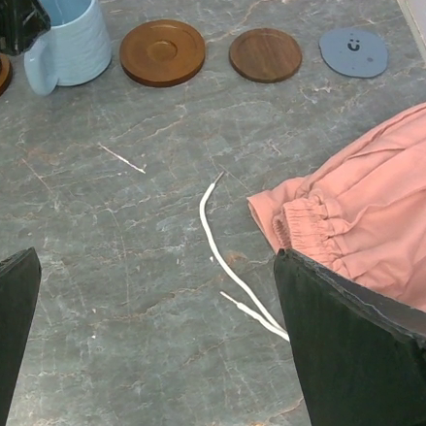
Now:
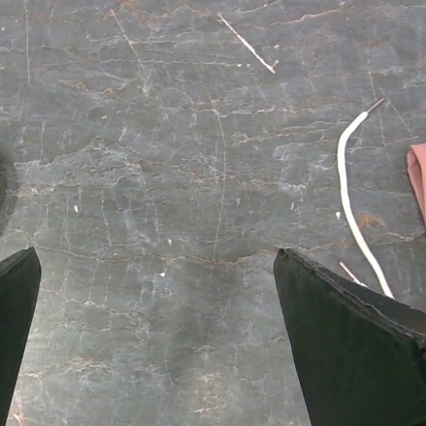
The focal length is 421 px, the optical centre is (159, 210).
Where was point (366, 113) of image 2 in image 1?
[213, 183]
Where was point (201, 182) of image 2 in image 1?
[109, 262]
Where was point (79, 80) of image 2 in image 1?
[7, 212]
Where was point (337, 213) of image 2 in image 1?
[210, 258]
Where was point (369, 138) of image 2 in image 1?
[220, 200]
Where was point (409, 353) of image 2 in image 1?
on the gripper
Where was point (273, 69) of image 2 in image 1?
[143, 170]
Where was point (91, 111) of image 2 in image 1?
[20, 231]
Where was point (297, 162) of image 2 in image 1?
[174, 229]
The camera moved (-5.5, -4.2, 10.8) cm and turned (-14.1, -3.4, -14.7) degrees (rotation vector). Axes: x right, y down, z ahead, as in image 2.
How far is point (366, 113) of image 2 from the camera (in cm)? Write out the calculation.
Same point in image 1: (213, 183)
Lens distortion: small
With the camera's turn undone = (213, 183) rotated by (14.1, 3.4, 14.7) degrees = (261, 95)
Disparity in x = 261 − 366 = -105 px
Pixels from centre = 261 − 159 = 102 px
Depth = (focal length × move right − pixels from centre × move ahead) / disparity = (421 × (-5.5) − 102 × 10.8) / (-105) = (-2315.5 − 1101.6) / (-105) = -3417.1 / (-105) = 32.5 cm
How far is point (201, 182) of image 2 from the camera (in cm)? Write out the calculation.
Same point in image 1: (109, 262)
Lens distortion: small
With the camera's turn undone = (109, 262) rotated by (14.1, 3.4, 14.7) degrees = (136, 148)
Disparity in x = 136 − 201 = -65 px
Pixels from centre = 136 − 159 = -23 px
Depth = (focal length × move right − pixels from centre × move ahead) / disparity = (421 × (-5.5) − (-23) × 10.8) / (-65) = (-2315.5 − (-248.4)) / (-65) = -2067.1 / (-65) = 31.8 cm
